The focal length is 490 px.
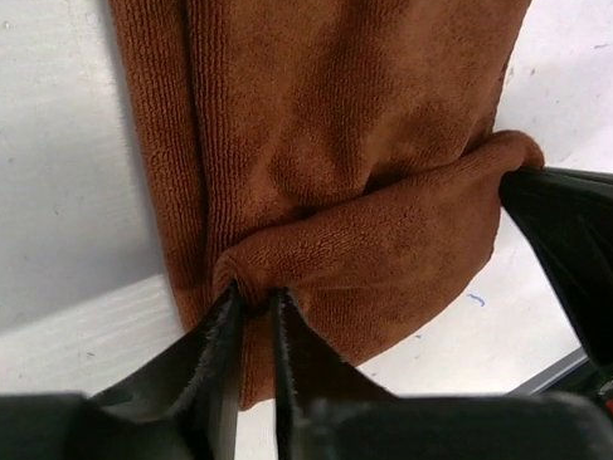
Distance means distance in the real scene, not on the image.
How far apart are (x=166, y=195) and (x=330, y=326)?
7.7 cm

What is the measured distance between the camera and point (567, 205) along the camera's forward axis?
0.590 ft

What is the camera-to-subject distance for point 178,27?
116mm

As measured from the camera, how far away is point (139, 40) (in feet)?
0.372

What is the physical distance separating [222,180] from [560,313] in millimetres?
330

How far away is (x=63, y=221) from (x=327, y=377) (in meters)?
0.089

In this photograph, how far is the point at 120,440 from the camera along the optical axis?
0.043 metres

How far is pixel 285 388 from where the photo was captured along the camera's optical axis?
0.077m

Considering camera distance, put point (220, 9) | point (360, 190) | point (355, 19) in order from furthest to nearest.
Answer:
1. point (360, 190)
2. point (355, 19)
3. point (220, 9)

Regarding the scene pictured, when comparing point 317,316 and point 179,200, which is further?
point 317,316

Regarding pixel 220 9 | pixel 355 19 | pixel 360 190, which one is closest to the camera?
pixel 220 9

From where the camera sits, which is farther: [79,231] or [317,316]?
[317,316]

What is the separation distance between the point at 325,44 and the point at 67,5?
0.068 m

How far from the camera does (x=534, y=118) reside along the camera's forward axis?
0.751ft

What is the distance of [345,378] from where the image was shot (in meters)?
0.081

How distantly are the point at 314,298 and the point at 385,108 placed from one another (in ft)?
0.219

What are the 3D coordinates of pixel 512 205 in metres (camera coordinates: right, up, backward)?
(0.083, 0.010, -0.199)

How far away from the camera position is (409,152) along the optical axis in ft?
0.558

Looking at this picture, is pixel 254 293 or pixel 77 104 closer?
pixel 77 104

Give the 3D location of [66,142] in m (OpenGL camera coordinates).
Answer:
(-0.061, 0.022, -0.120)

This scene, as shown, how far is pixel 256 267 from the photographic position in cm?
14.4

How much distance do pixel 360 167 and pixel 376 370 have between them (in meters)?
0.145

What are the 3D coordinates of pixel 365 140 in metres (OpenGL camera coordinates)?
(0.018, 0.028, -0.152)
